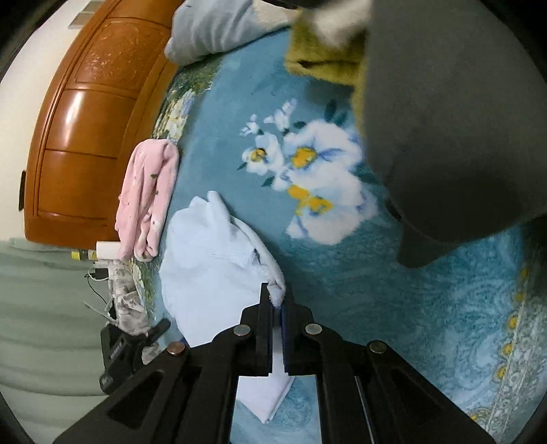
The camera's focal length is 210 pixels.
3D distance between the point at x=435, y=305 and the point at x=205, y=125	38.6cm
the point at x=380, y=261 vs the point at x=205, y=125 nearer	The point at x=380, y=261
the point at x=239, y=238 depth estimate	18.2cm
